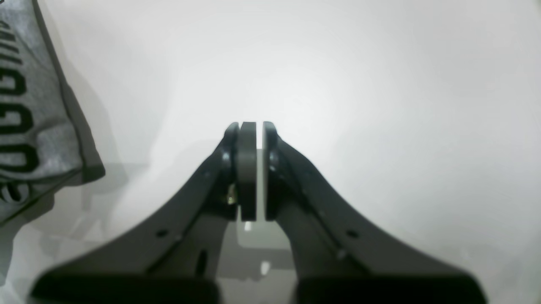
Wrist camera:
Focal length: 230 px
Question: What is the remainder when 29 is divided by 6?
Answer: It's 5

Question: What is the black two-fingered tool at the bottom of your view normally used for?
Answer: Gripping and picking things up

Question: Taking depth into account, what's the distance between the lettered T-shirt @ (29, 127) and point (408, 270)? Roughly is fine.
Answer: approx. 7 in

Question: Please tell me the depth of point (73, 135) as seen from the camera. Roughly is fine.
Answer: approx. 6 in

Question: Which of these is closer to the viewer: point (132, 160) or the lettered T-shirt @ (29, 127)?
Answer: the lettered T-shirt @ (29, 127)

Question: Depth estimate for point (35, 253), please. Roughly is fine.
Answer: approx. 7 in

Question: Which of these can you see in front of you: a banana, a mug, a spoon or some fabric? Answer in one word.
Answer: Fabric

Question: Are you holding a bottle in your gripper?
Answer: No, it's holding no bottle.

